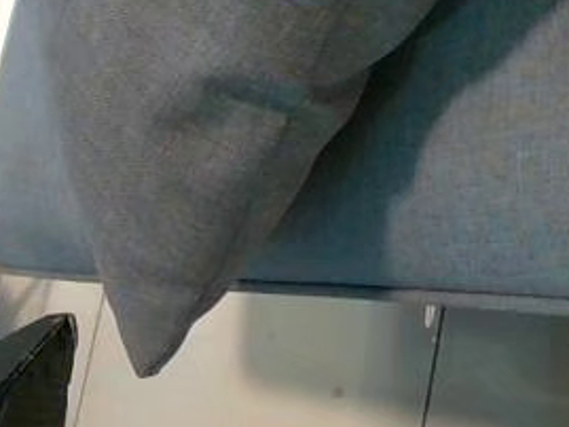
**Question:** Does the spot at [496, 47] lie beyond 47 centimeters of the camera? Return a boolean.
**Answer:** False

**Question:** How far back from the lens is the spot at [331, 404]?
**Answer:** Around 80.8 centimeters.

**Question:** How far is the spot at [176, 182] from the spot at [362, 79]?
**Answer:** 7.2 centimeters

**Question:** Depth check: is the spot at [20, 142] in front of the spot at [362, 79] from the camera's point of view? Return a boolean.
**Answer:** False

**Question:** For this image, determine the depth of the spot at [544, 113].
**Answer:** It's 26.5 centimeters away.

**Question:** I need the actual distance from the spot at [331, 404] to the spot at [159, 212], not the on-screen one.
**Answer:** About 56.5 centimeters.

